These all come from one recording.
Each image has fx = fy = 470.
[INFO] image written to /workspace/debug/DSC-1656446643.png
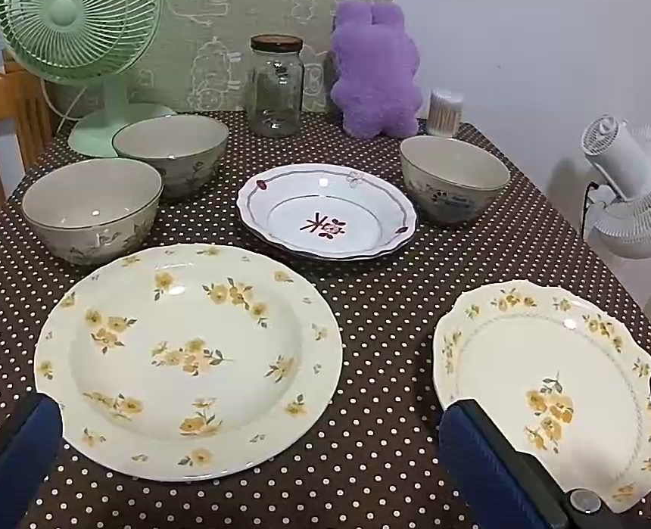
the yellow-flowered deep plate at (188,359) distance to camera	12 inches.
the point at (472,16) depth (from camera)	27 inches.
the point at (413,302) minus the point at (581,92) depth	-17 inches.
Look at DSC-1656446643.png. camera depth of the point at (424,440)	11 inches.
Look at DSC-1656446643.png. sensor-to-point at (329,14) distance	26 inches.
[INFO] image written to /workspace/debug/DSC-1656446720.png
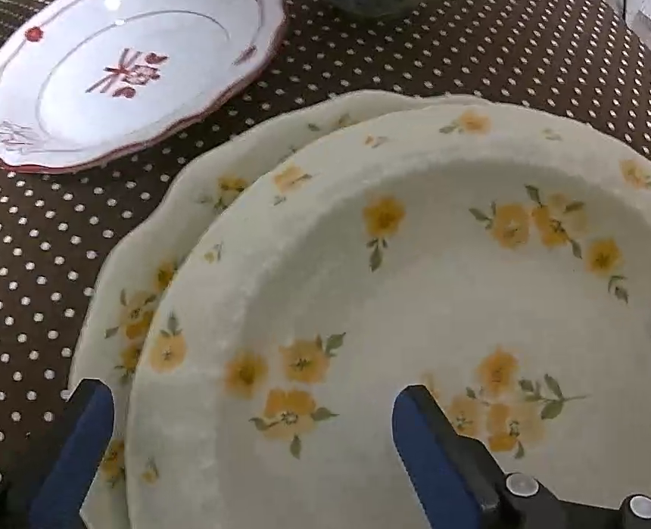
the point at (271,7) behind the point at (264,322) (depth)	3 inches.
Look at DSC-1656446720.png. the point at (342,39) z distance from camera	9 inches.
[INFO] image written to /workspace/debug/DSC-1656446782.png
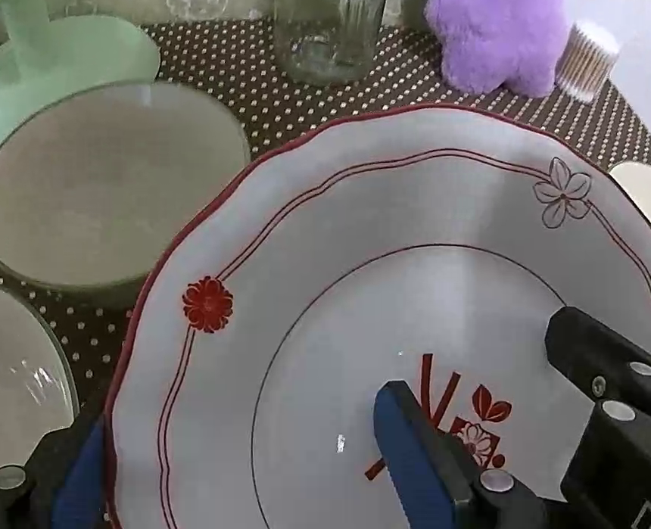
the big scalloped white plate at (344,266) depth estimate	5 inches.
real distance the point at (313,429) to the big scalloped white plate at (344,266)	2 inches.
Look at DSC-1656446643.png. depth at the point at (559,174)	37 inches.
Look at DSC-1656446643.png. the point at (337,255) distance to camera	15 inches.
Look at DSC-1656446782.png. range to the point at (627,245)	5 inches.
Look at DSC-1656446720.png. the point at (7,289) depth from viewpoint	7 inches.
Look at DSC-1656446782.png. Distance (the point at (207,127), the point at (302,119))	5 inches.
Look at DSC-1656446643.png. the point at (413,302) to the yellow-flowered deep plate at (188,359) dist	8 inches.
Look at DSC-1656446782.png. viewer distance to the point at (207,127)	8 inches.
